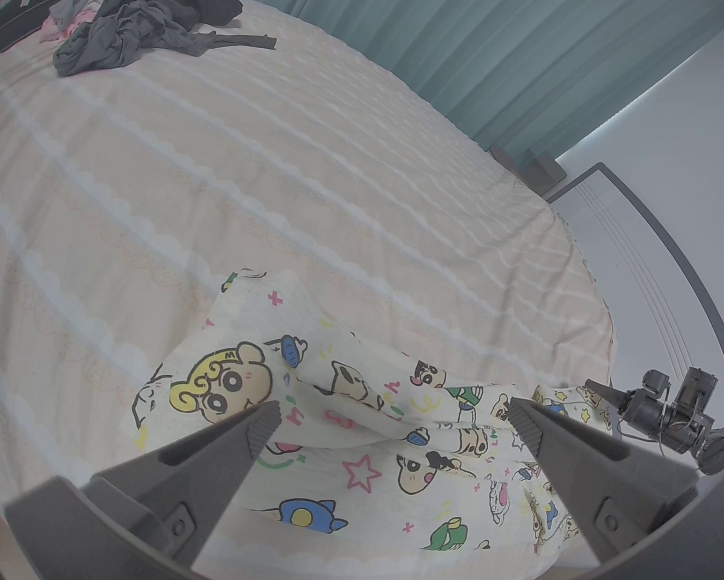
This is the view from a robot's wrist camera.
distance from camera to the spot at pixel [474, 239], in mm? Approx. 410 millimetres.
distance from camera to the spot at pixel [388, 352], in mm? Approx. 206 millimetres.
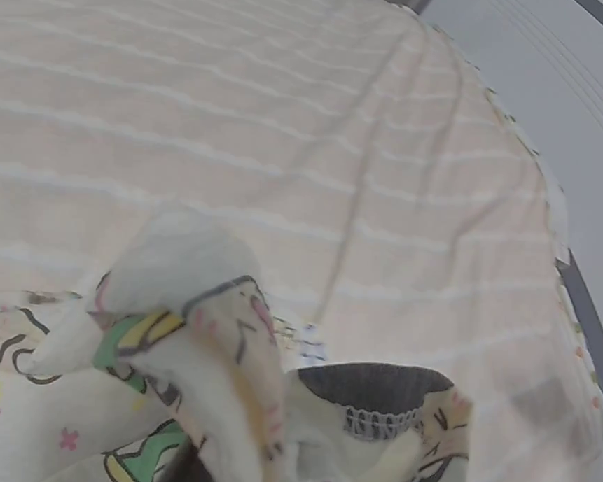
distance from camera to the spot at pixel [188, 179], in mm? Approx. 341 millimetres.
distance from camera to the spot at pixel [311, 31], in mm? Approx. 682 millimetres.
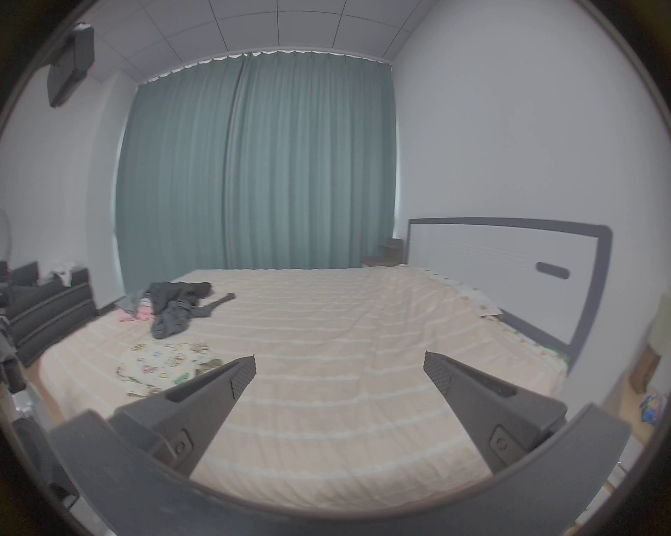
distance from camera to the spot at pixel [342, 206], in mm? Approx. 1766 millimetres.
distance from camera to the spot at pixel [445, 236], in mm? Approx. 1097 millimetres.
